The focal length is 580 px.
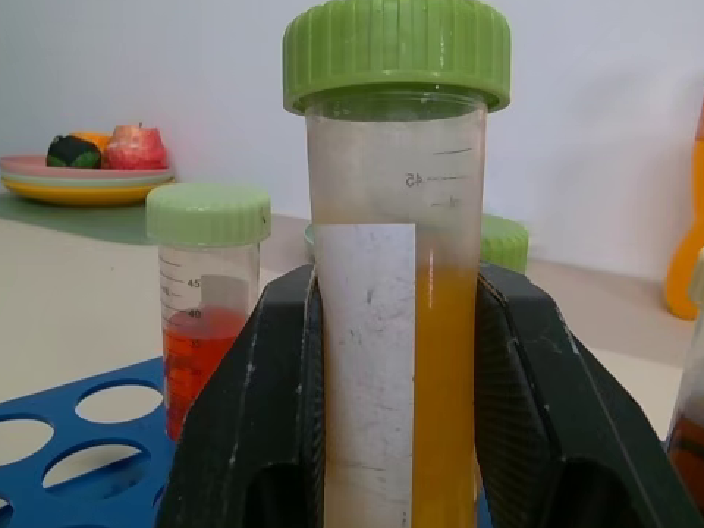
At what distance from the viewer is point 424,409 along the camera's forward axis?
82 mm

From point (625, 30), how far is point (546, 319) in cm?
50.0

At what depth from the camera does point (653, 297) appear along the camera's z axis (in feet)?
1.570

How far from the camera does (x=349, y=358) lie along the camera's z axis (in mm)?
80

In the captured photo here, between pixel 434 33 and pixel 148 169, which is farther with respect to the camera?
pixel 148 169

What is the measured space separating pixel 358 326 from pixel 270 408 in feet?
0.066

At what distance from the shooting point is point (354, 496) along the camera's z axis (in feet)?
0.271

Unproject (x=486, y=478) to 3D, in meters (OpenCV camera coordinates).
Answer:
(0.019, 0.030, 0.081)

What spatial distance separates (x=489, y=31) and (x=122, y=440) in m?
0.157

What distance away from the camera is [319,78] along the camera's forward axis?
77mm

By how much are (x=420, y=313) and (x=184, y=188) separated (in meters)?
0.107

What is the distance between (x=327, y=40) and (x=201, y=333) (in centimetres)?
10.6

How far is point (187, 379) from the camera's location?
0.542 ft

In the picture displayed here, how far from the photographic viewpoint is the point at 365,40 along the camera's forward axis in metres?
0.073

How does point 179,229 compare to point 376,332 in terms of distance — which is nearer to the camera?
point 376,332

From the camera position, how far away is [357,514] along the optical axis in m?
0.083

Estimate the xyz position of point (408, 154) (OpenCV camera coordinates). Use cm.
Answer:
(0.7, -1.4, 7.6)

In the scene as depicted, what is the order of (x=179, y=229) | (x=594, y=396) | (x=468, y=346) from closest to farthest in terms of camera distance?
(x=594, y=396) → (x=468, y=346) → (x=179, y=229)

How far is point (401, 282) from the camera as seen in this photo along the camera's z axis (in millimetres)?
76

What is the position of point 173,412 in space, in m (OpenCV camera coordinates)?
(-0.053, 0.045, 0.172)

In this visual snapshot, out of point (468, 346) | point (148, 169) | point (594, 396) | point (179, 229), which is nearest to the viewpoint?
point (594, 396)

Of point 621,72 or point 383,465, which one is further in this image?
point 621,72

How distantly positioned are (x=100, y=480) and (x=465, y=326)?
0.178 m
